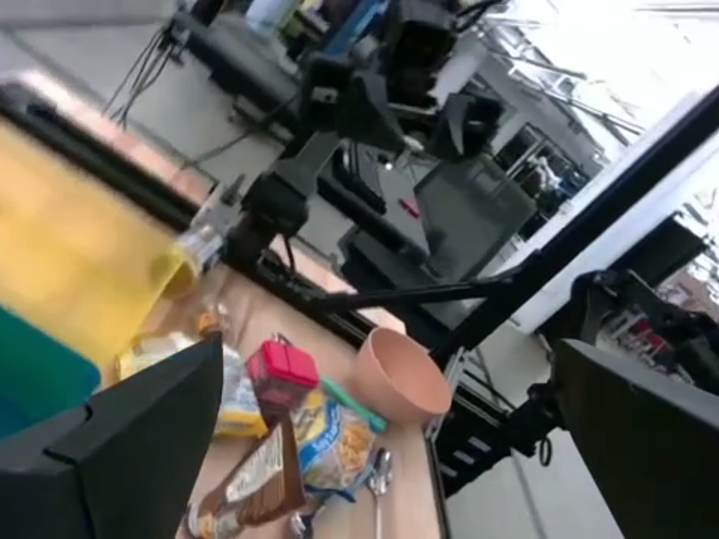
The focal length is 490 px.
For this image, determine the depth of the spot at (x=129, y=440). (Unit: m) Answer: 0.07
What's the range from the camera to the spot at (x=351, y=154) (m)? Answer: 1.28
Work out whether the spot at (x=692, y=399) or the spot at (x=608, y=134) is the more distant one. Answer: spot at (x=608, y=134)
which one closer to camera, the spot at (x=162, y=393) or the spot at (x=517, y=72)? Answer: spot at (x=162, y=393)
Checking: how far is the spot at (x=643, y=72) from the spot at (x=517, y=72) (m)? Answer: 1.06
